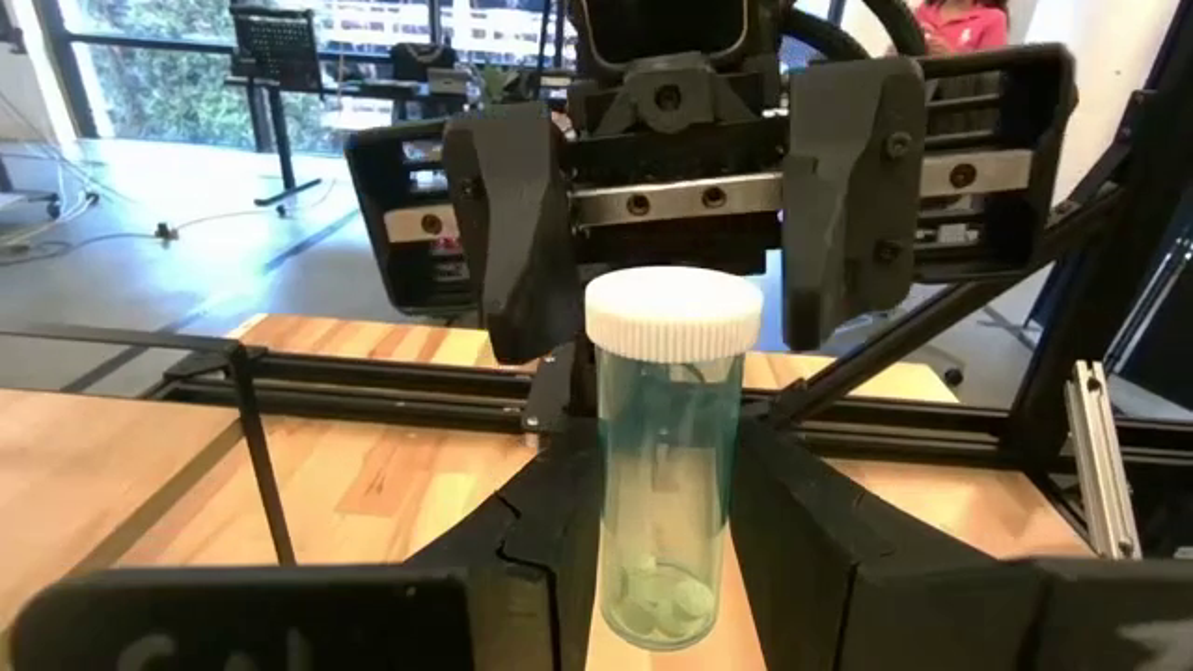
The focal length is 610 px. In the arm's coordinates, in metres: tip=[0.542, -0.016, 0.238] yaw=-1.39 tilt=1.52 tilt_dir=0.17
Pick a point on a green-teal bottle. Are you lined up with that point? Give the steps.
Green-teal bottle: at (666, 483)
Spot straight below the gripper: (658, 446)
Offset right in the picture ≈ -0.001 m
Offset up in the picture ≈ -0.018 m
Picture right, in the arm's axes = (cos(yaw), sin(yaw)) = (cos(-1.39), sin(-1.39)) = (0.180, -0.984)
Picture up, in the arm's axes = (-sin(yaw), cos(yaw)) = (0.984, 0.180)
Move = offset right × picture right + offset up × picture up = -0.001 × (0.180, -0.984) + (-0.018) × (0.984, 0.180) = (-0.018, -0.002) m
New position = tip + move = (0.542, -0.016) + (-0.018, -0.002) = (0.524, -0.018) m
Distance to move = √((-0.018)² + (-0.002)²) = 0.018 m
Lined up (within 0.02 m)? 0.018 < 0.02, so yes
